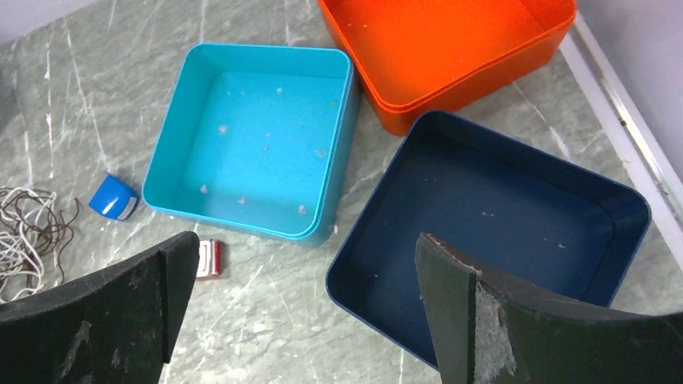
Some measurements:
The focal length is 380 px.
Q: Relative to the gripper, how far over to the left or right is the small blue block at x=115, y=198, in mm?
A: left by 226 millimeters
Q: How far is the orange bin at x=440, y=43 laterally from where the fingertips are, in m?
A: right by 0.130 meters
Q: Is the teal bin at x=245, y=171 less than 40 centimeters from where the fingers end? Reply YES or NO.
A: YES
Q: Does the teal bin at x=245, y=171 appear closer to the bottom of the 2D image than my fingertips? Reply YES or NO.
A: NO
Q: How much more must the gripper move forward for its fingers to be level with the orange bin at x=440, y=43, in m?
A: about 0.293 meters
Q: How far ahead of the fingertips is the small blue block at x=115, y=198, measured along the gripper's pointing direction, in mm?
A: about 186 millimeters
